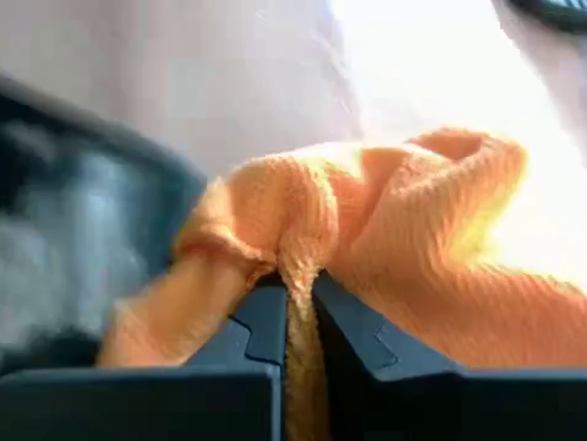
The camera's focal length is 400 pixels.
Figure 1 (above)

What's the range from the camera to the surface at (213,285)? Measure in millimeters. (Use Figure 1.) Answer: approximately 99 mm
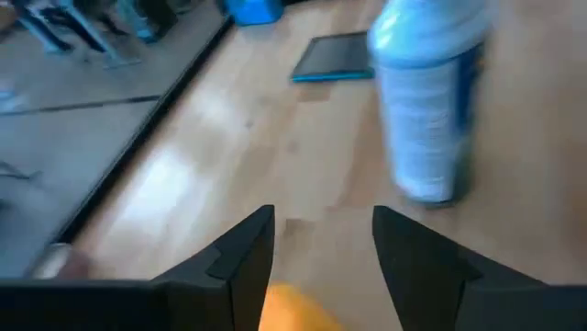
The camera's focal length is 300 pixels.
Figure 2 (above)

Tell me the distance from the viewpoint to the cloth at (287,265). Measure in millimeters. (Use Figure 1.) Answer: approximately 101 mm
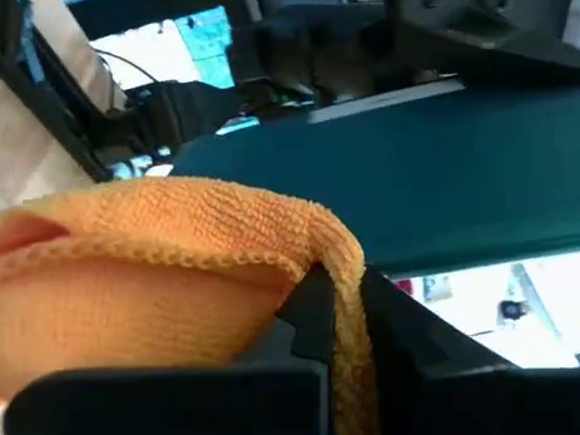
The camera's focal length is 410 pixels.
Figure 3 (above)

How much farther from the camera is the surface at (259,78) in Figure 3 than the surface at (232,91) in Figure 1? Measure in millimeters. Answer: 159 mm
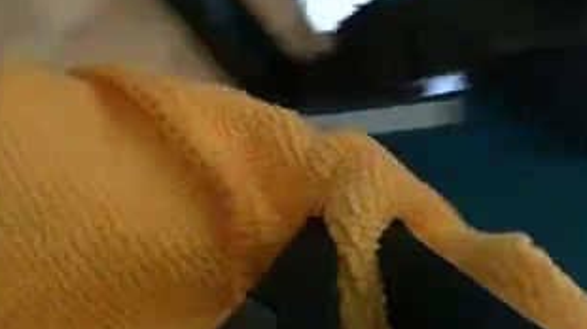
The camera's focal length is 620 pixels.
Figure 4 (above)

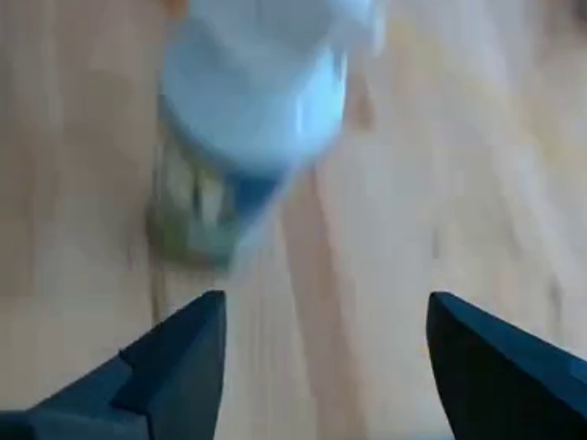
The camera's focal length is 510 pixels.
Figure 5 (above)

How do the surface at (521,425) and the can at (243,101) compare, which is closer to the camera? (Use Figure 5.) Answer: the surface at (521,425)
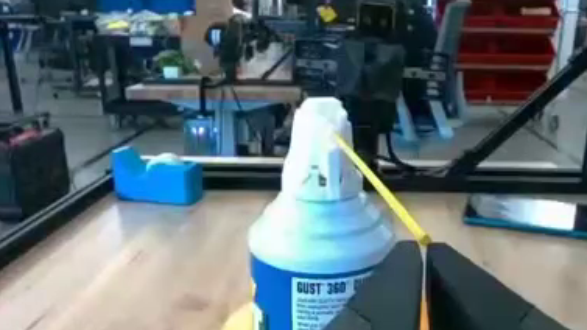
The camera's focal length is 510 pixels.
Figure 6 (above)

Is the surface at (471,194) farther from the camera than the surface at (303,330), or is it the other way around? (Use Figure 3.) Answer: the surface at (471,194)
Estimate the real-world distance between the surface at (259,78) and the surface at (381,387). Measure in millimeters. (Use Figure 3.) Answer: approximately 249 mm
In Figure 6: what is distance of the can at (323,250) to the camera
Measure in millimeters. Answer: approximately 209 mm
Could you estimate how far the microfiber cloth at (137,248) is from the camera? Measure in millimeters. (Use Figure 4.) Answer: approximately 100 mm
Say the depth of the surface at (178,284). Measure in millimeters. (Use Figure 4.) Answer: approximately 102 mm
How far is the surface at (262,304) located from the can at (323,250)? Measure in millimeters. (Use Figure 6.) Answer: approximately 39 mm
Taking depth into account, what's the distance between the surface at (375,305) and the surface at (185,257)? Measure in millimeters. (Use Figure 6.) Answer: approximately 527 mm
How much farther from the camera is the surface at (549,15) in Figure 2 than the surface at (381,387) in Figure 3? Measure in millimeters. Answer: 290 mm
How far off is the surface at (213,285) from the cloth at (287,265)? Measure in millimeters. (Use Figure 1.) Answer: approximately 20 mm
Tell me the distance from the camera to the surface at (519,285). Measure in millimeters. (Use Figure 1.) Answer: approximately 105 mm
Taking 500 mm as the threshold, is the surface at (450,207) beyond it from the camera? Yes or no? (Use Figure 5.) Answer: no
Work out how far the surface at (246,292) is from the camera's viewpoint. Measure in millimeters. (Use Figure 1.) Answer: approximately 101 mm
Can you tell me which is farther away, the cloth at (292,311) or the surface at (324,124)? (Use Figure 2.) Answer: the surface at (324,124)
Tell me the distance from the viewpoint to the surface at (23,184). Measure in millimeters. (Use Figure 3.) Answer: approximately 409 mm
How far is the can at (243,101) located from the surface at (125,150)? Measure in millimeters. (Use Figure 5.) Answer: approximately 174 mm
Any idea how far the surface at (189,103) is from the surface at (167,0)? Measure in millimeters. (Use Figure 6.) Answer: approximately 2618 mm
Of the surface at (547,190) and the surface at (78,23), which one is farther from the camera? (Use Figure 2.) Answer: the surface at (78,23)
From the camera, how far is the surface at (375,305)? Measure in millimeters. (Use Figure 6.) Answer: approximately 72 mm
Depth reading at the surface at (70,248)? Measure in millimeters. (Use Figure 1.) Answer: approximately 86 mm
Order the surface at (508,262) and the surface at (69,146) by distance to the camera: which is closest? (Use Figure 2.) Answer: the surface at (508,262)
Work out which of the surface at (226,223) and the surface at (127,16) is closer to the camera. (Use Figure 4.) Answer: the surface at (226,223)
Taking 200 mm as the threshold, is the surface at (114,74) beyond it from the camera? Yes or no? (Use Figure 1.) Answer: no
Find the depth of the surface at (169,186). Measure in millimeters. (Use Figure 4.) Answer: approximately 107 mm
